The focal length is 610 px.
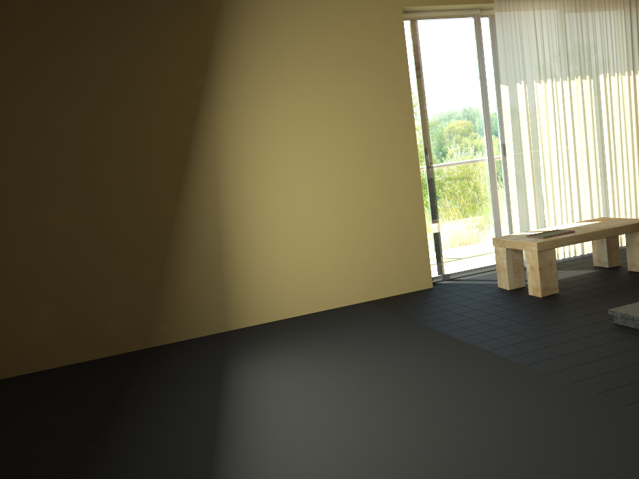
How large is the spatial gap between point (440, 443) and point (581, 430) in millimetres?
538

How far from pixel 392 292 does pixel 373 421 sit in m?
2.40

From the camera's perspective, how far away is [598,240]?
5.06 meters

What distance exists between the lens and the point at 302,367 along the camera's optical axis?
350cm

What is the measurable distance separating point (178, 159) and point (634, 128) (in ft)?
13.9

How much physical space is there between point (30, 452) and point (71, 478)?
1.45 ft

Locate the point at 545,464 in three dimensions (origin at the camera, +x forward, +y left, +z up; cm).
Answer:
(213, -79, -79)

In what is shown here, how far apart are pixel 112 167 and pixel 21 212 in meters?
0.66

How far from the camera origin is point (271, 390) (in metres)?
3.19

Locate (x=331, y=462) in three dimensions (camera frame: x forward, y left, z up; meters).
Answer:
(2.34, -0.05, -0.86)

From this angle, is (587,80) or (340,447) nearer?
(340,447)

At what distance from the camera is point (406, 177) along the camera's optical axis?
16.3ft

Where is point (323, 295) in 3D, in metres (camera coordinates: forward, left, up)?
(4.80, -0.03, -0.44)

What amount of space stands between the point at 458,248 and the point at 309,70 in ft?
6.72

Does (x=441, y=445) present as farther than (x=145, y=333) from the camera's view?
No

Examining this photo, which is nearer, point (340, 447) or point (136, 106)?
point (340, 447)

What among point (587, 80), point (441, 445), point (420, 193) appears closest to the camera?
point (441, 445)

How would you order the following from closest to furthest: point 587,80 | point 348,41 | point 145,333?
1. point 145,333
2. point 348,41
3. point 587,80

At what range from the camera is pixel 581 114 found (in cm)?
550

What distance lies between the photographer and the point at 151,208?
4.30 metres

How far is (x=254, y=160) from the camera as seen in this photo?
14.9 ft

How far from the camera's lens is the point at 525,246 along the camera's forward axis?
4.42 m

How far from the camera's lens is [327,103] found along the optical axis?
15.4 feet
